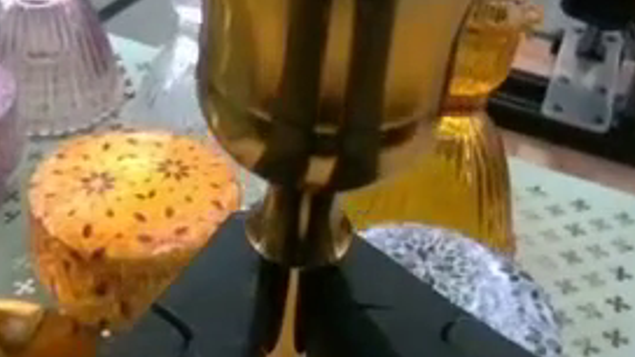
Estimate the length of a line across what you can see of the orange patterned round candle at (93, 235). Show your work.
Real size: about 6.4 cm
Edge pixels: (45, 289), (183, 136)
Apparent size = sqrt((183 - 45)^2 + (289 - 136)^2) = 206 px
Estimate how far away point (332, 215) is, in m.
0.09
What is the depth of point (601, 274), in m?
0.27
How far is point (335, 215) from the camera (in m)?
0.09
